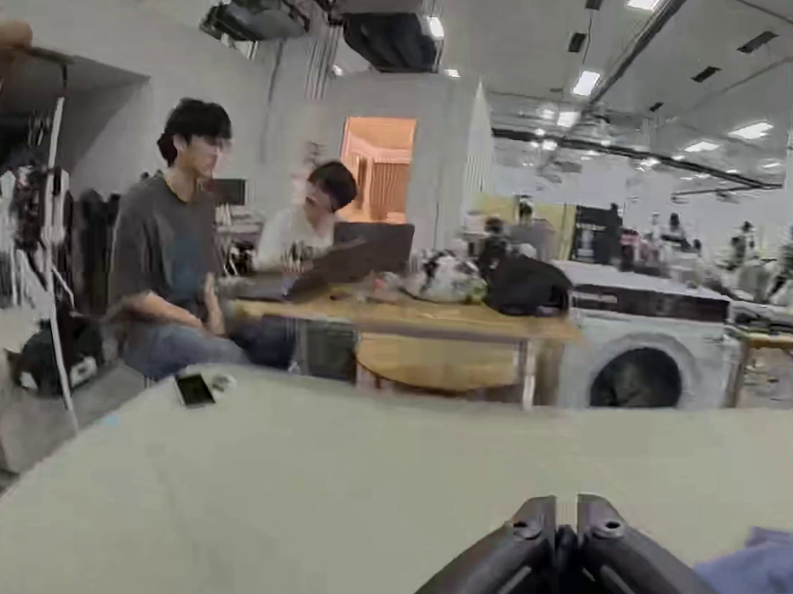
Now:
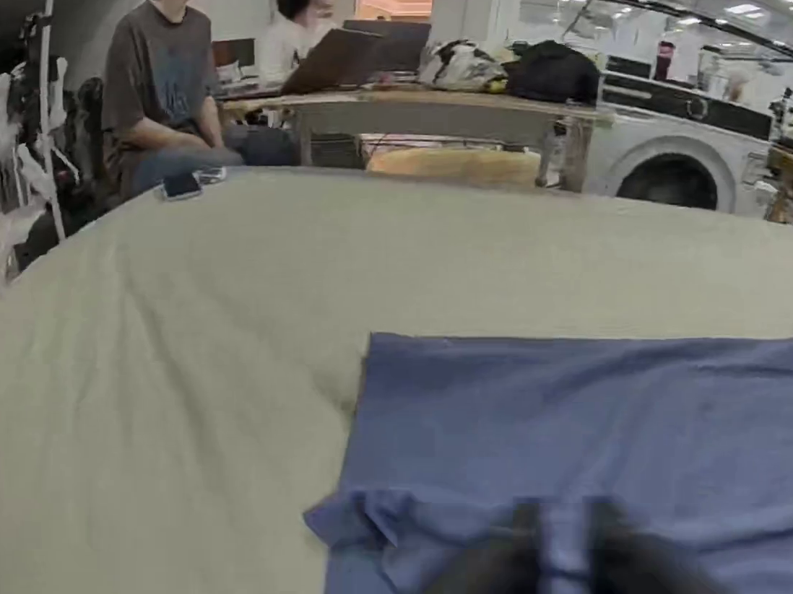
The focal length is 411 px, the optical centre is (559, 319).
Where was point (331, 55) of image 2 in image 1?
[331, 264]
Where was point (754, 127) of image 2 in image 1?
[712, 313]
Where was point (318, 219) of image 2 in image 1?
[334, 462]
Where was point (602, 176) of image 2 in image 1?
[575, 374]
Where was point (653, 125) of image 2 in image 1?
[620, 326]
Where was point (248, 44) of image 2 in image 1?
[239, 185]
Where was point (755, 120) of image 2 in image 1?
[713, 306]
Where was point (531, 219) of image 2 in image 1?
[517, 456]
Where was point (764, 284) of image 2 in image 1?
[718, 500]
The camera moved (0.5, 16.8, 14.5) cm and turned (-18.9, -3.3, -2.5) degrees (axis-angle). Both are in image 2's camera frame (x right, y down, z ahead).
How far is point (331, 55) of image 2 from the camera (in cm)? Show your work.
In image 1: (331, 264)
Lens distortion: too large to triangulate
Depth ≈ 80.2 cm
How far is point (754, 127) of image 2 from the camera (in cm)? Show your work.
In image 1: (712, 313)
Lens distortion: too large to triangulate
Depth ≈ 111.3 cm
